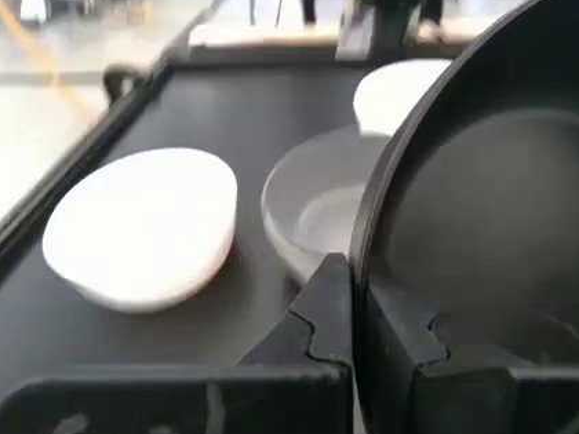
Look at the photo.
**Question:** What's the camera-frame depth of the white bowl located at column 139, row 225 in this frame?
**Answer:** The white bowl located at column 139, row 225 sits about 17.4 in away.

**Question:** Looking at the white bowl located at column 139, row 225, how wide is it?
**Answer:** 6.2 in

